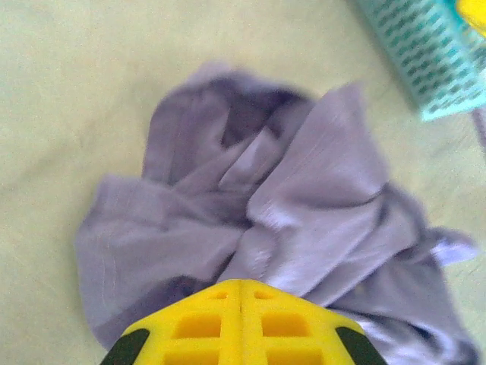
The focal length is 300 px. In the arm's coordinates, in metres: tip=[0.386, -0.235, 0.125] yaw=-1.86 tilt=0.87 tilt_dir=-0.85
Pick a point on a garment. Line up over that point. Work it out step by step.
Garment: pixel (263, 185)
Spot straight below the gripper: (166, 282)
Offset right in the picture ≈ 0.045 m
Offset up in the picture ≈ 0.051 m
Picture right, in the arm's axes = (cos(yaw), sin(yaw)) = (cos(-1.86), sin(-1.86)) = (-0.285, -0.958)
Picture up, in the arm's axes = (-sin(yaw), cos(yaw)) = (0.958, -0.285)
Move = offset right × picture right + offset up × picture up = 0.045 × (-0.285, -0.958) + 0.051 × (0.958, -0.285) = (0.036, -0.058) m
New position = tip + move = (0.386, -0.235) + (0.036, -0.058) = (0.422, -0.293) m
Distance to move = √(0.036² + (-0.058)²) = 0.068 m
Lined up already (within 0.02 m)? 0.068 ≥ 0.02, so no
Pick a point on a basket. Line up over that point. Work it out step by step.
Basket: pixel (436, 52)
Spot straight below the gripper: (166, 282)
Offset right in the picture ≈ 0.309 m
Offset up in the picture ≈ 0.246 m
Picture right, in the arm's axes = (cos(yaw), sin(yaw)) = (cos(-1.86), sin(-1.86)) = (-0.285, -0.958)
Picture up, in the arm's axes = (-sin(yaw), cos(yaw)) = (0.958, -0.285)
Move = offset right × picture right + offset up × picture up = 0.309 × (-0.285, -0.958) + 0.246 × (0.958, -0.285) = (0.148, -0.366) m
New position = tip + move = (0.386, -0.235) + (0.148, -0.366) = (0.534, -0.601) m
Distance to move = √(0.148² + (-0.366)²) = 0.395 m
Lined up already (within 0.02 m)? 0.395 ≥ 0.02, so no
